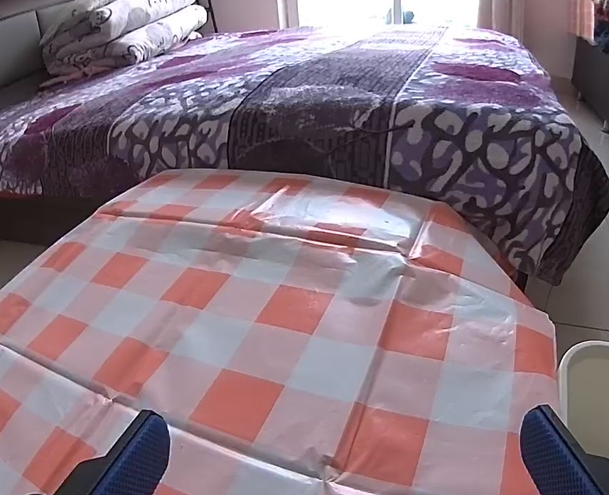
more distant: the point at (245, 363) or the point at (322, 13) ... The point at (322, 13).
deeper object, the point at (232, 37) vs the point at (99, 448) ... The point at (232, 37).
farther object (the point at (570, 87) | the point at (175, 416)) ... The point at (570, 87).
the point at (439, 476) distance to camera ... 25 centimetres.
